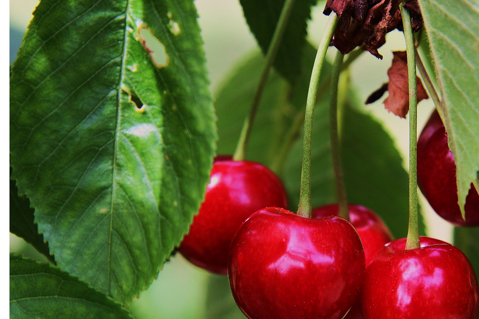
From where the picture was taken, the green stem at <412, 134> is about 138 mm away.
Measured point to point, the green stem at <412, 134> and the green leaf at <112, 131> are 53 mm apart.
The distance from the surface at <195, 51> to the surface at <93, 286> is 46 mm.
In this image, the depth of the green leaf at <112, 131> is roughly 144 mm.
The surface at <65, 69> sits 144 mm from the camera.
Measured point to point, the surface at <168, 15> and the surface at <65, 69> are 21 mm apart.
